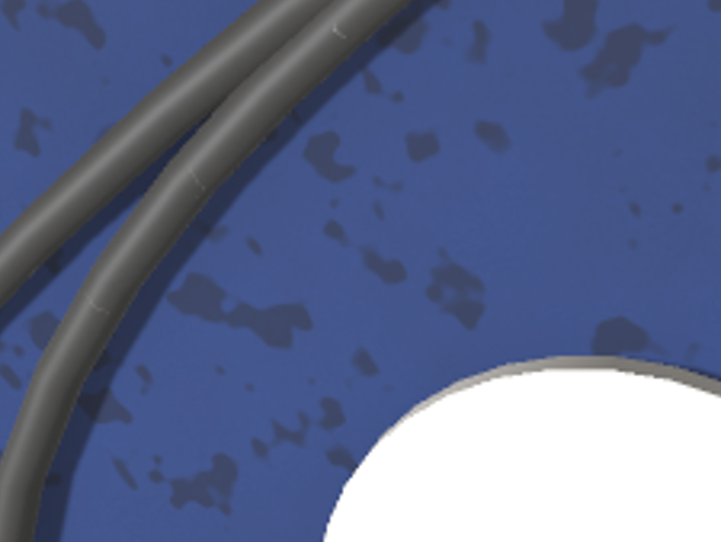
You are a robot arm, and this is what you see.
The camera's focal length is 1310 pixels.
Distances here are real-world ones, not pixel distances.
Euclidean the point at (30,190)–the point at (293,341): 4.2 centimetres
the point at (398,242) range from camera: 17.2 centimetres
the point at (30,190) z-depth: 18.9 centimetres
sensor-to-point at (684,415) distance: 16.2 centimetres
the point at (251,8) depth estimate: 16.1 centimetres
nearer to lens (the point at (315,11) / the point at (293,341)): the point at (315,11)
